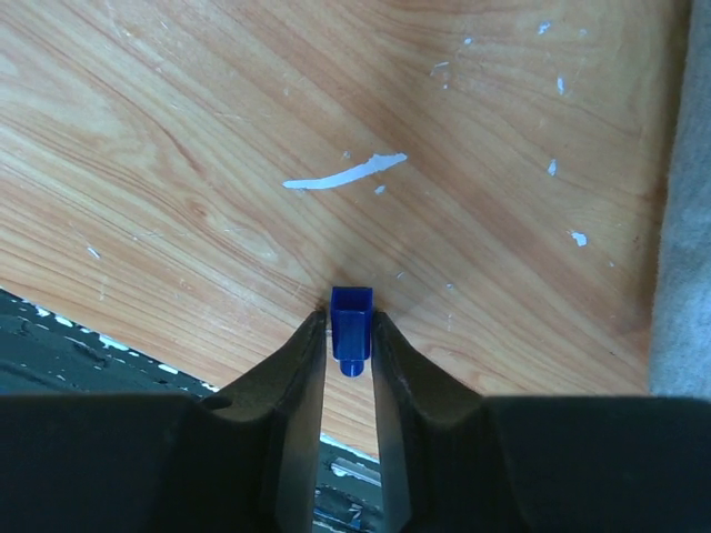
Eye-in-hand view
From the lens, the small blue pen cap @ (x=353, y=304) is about 14 cm away.
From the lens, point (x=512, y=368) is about 16 cm away.
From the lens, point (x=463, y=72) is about 10 cm away.
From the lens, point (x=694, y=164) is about 9 cm away.
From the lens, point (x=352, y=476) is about 22 cm away.
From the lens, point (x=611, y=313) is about 14 cm away.
